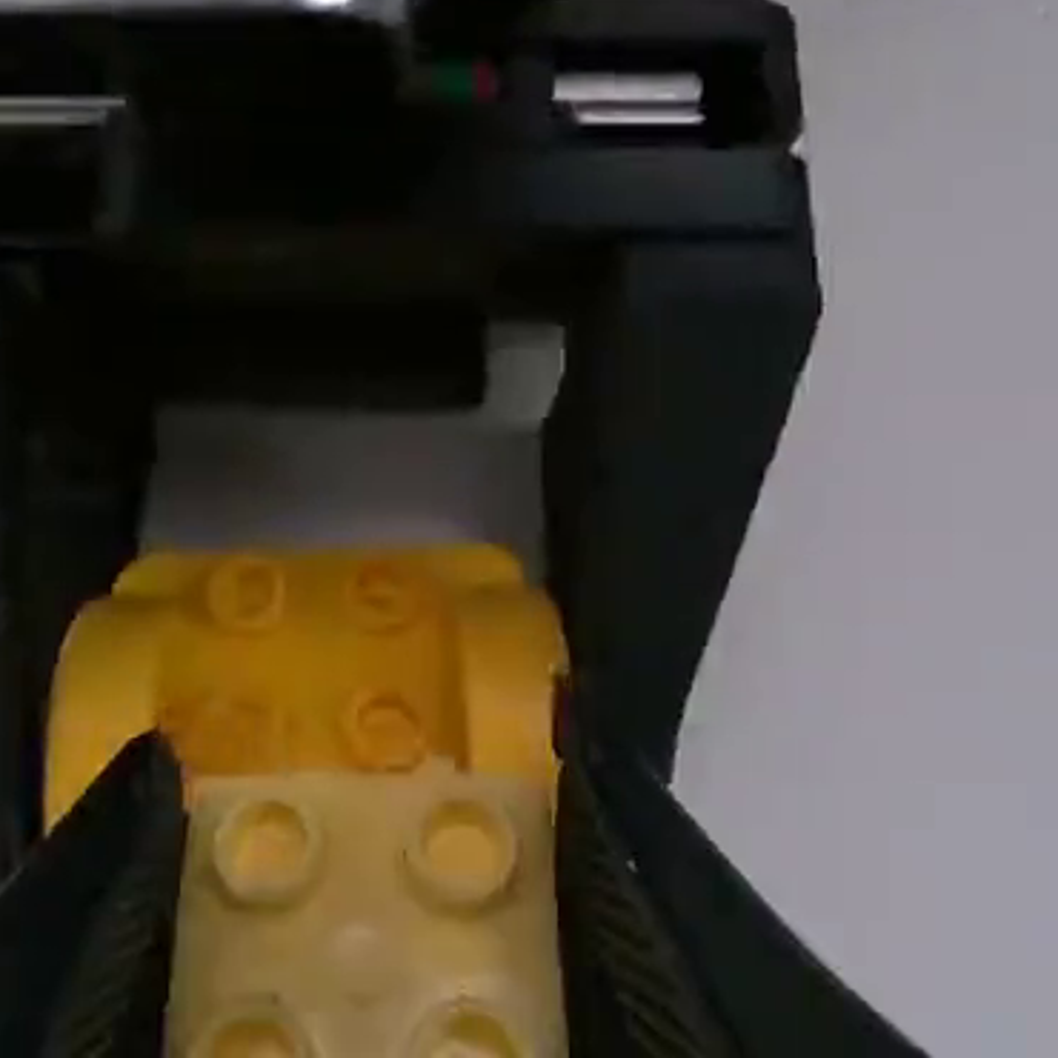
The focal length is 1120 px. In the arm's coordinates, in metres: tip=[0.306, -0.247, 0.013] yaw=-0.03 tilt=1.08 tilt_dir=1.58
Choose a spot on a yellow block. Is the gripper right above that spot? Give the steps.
Yellow block: at (273, 659)
Going straight down, the gripper lands at: (370, 787)
Gap right in the picture ≈ -0.012 m
Gap up in the picture ≈ 0.019 m
Picture right, in the arm's axes = (cos(yaw), sin(yaw)) = (cos(-0.03), sin(-0.03)) = (1.000, -0.030)
Picture up, in the arm's axes = (-sin(yaw), cos(yaw)) = (0.030, 1.000)
Move = gap right × picture right + gap up × picture up = -0.012 × (1.000, -0.030) + 0.019 × (0.030, 1.000) = (-0.011, 0.019) m
Goal = tip + move = (0.306, -0.247) + (-0.011, 0.019) = (0.295, -0.228) m
Distance to move = √((-0.011)² + 0.019²) = 0.022 m
Lined up (within 0.02 m)? 0.022 ≥ 0.02, so no
